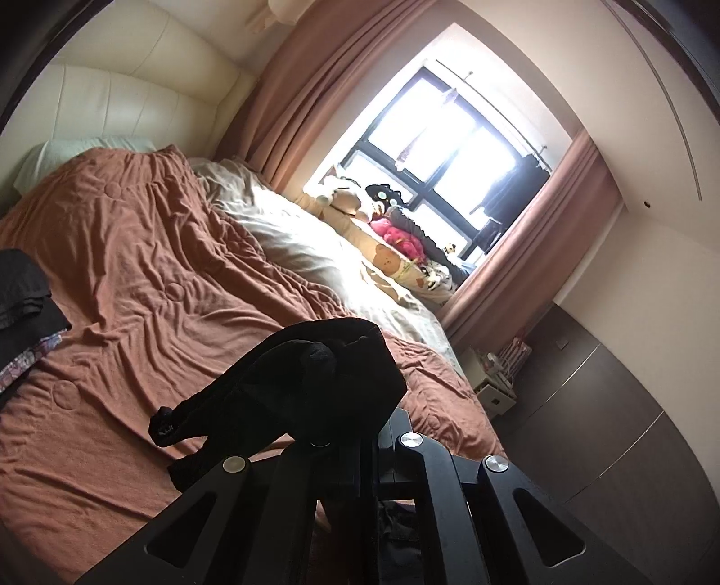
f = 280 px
### Which one is more in the foreground, the point at (245, 268) or the point at (522, 464)? Reply in plain English.
The point at (245, 268), I think.

### In this picture, how far from the camera is the point at (578, 355), in m? A rough figure will do. Reply in plain English.
About 1.4 m from the camera.

### Is the point at (467, 333) nearer to the point the photo was taken from than the point at (291, 477)? (yes/no)
no

### What's the camera's distance to the point at (496, 163), in m? A rough figure will do. Reply in plain English.
The point at (496, 163) sits about 2.1 m away.

### What depth does the camera see the point at (249, 283) at, in m? A rough figure will do. Reply in plain English.
About 0.7 m.

### How distant is the point at (467, 333) from the point at (249, 283), in m? A rough figure will do. Reply in plain English.
I get 1.5 m.

